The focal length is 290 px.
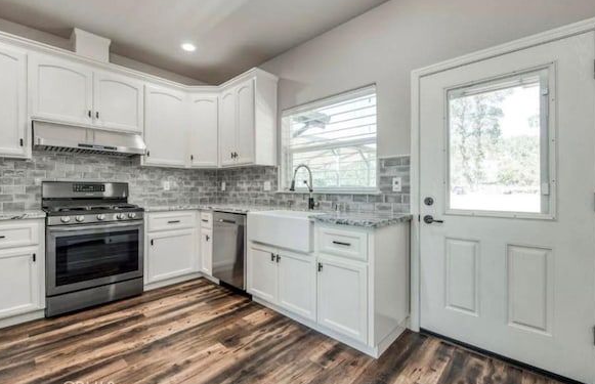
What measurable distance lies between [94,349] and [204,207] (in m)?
1.74

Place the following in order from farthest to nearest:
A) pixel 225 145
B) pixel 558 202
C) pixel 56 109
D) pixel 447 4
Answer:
1. pixel 225 145
2. pixel 56 109
3. pixel 447 4
4. pixel 558 202

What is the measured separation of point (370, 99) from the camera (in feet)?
8.52

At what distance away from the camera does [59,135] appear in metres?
2.61

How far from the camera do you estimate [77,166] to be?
3.01 m

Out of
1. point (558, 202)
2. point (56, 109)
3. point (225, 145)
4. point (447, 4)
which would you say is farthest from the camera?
point (225, 145)

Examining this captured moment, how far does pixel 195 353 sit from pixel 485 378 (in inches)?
71.0

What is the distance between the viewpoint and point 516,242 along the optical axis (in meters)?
1.85

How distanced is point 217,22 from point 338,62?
1.23m

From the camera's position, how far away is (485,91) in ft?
6.43

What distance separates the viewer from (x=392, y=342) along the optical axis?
2.12 meters

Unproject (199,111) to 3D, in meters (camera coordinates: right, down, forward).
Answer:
(-1.27, -1.05, 3.63)

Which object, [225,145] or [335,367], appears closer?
[335,367]

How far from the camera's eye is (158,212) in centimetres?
312

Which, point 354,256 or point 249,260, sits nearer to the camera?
point 354,256

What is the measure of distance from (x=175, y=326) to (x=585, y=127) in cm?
303

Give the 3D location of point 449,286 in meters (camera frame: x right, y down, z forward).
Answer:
(1.10, 0.68, 2.13)

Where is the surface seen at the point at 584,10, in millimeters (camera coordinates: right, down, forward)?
(1621, -1028, 1640)

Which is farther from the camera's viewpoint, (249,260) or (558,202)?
(249,260)

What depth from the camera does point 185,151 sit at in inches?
142

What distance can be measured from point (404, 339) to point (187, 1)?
3.24 metres

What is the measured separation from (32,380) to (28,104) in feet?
7.26

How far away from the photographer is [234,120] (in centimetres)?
340
